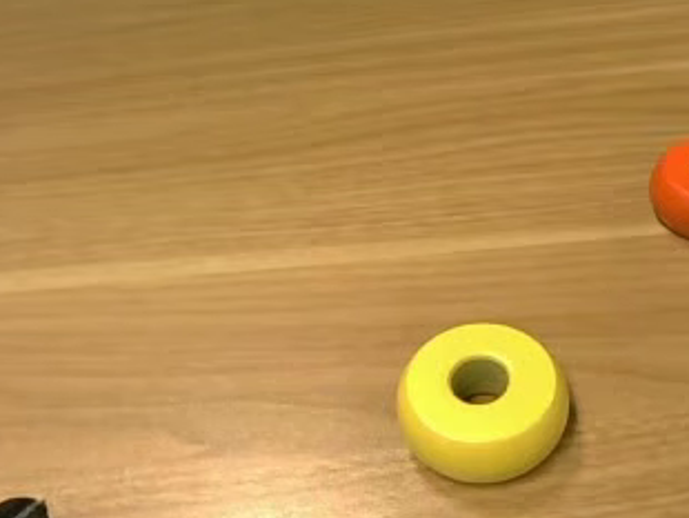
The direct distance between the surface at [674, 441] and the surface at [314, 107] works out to 8.6in.
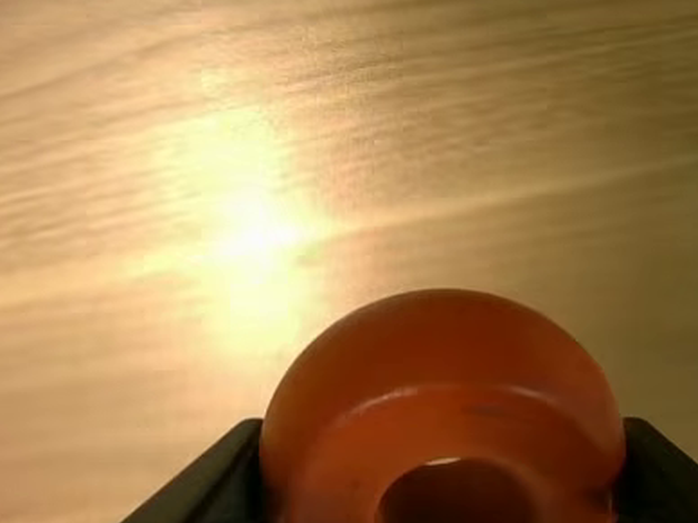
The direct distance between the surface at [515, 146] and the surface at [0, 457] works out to 7.5in.
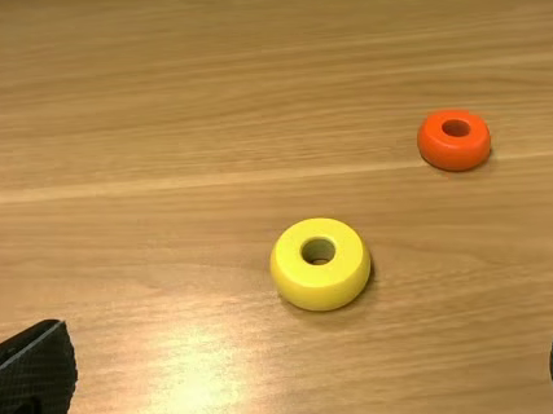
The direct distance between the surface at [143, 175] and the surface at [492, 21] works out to 12.6in.
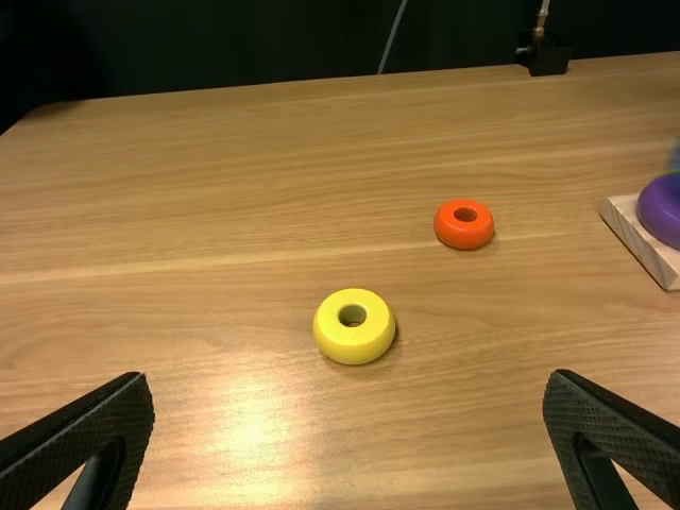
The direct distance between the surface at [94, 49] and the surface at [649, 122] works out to 26.8in.
